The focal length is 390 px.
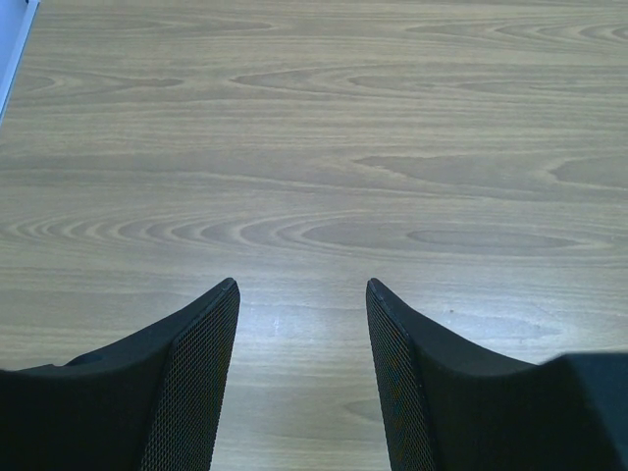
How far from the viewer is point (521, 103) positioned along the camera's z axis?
15.35 inches

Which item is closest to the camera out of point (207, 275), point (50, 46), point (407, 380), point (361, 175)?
point (407, 380)

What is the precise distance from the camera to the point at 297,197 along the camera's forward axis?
0.36m

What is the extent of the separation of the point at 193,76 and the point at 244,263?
0.21 m

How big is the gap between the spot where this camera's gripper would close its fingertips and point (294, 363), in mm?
189

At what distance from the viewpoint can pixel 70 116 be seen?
38.8 cm

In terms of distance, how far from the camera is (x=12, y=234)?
35.3 centimetres

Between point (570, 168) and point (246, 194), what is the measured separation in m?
0.31

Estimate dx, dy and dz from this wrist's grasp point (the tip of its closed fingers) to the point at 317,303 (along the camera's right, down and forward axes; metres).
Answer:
(0.007, 0.036, 0.184)

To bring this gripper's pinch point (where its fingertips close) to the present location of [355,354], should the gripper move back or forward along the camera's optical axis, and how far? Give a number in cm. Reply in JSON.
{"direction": "forward", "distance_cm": 17.1}

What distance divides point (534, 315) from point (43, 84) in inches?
20.94

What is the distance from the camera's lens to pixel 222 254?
1.136 ft

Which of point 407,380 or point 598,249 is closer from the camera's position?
point 407,380

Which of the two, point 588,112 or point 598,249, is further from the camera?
point 588,112

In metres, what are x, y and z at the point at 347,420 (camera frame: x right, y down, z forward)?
(0.025, 0.144, 0.306)

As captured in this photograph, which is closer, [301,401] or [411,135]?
[301,401]

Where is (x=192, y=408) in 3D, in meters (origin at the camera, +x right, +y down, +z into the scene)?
(-0.031, 0.042, 0.094)

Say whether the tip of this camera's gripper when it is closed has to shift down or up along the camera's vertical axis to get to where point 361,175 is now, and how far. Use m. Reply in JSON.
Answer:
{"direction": "up", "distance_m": 0.081}

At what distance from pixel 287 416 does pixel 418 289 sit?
152 mm

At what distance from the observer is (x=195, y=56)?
1.339ft

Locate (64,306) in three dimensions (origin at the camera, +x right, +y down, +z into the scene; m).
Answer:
(-0.222, 0.058, 0.334)

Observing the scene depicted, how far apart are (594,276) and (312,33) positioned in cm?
36.8

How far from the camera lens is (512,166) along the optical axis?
370 mm

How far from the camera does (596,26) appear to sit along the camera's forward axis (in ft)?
1.37

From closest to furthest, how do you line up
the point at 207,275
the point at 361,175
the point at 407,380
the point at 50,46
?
the point at 407,380
the point at 207,275
the point at 361,175
the point at 50,46

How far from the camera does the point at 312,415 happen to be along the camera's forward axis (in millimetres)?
307

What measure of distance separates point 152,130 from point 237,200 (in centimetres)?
11.9
